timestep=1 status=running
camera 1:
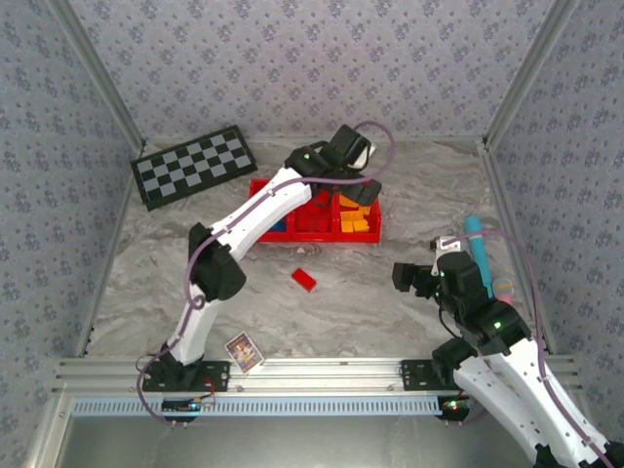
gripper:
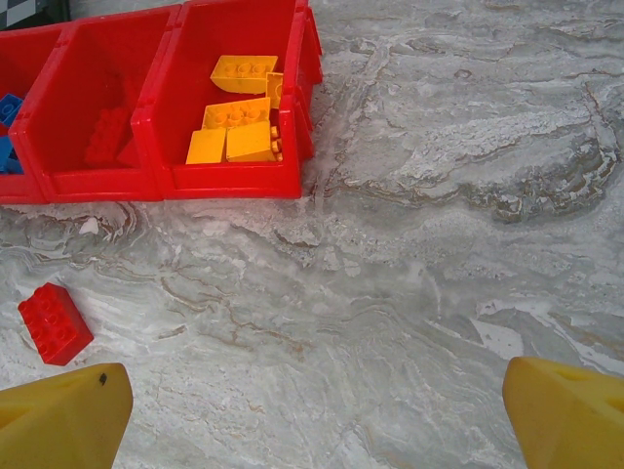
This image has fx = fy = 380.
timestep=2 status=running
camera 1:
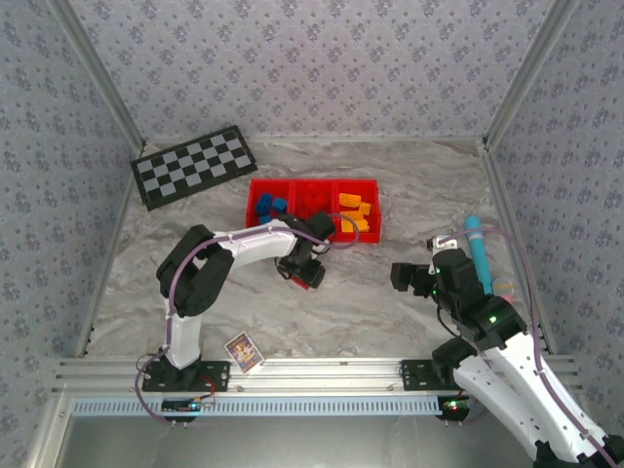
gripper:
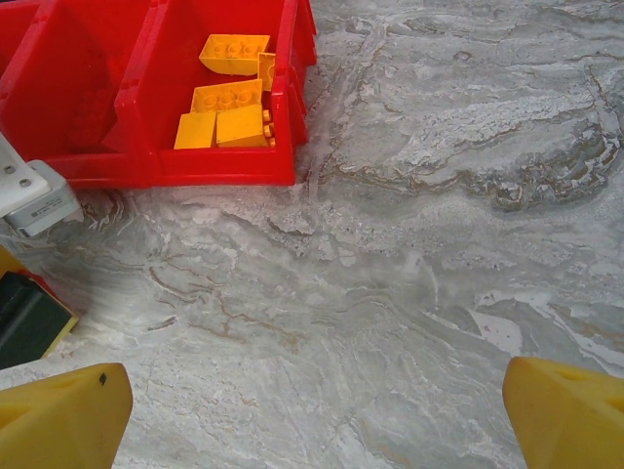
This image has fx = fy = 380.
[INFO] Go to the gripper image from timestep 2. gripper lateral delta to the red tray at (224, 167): 7cm left.
